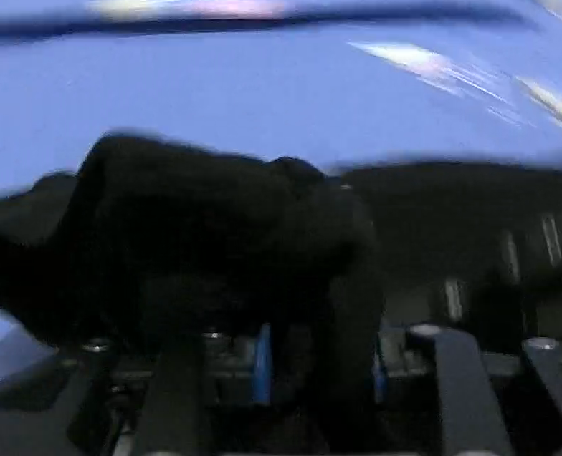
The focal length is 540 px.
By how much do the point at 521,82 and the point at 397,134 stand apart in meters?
0.202

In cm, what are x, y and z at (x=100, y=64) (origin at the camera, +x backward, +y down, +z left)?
(-47.4, -15.3, 17.4)

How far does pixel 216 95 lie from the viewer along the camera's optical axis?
449 millimetres

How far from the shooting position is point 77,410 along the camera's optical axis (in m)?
0.075

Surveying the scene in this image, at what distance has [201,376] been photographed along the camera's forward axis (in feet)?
0.288

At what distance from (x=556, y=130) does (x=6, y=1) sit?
580mm

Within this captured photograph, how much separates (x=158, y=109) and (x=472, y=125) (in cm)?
26.7

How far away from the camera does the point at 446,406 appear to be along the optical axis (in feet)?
0.244

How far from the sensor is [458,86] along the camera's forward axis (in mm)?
492

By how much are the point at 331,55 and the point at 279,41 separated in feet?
0.189

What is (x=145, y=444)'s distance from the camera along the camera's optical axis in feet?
0.222

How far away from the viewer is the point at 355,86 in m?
0.475

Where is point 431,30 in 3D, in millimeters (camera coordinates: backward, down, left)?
(-594, -236, -179)

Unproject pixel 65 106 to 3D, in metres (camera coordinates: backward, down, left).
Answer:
(-0.414, -0.098, 0.182)

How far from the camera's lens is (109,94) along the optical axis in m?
0.435

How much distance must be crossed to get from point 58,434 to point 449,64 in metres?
0.545

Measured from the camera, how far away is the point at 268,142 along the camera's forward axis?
0.403 m
